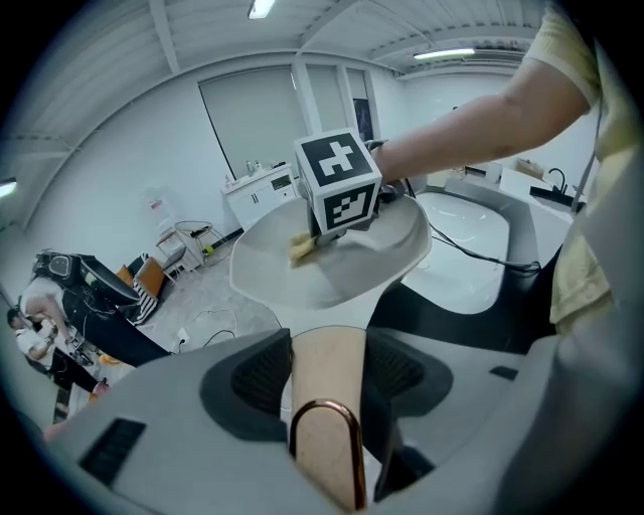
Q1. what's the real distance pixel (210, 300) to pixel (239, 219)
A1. ~1.13 m

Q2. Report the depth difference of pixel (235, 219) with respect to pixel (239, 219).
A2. ~0.40 m

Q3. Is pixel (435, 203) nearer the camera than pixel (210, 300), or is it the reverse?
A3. Pixel (435, 203)

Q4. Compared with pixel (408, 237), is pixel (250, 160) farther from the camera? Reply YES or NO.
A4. YES

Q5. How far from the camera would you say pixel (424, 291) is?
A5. ~0.23 m

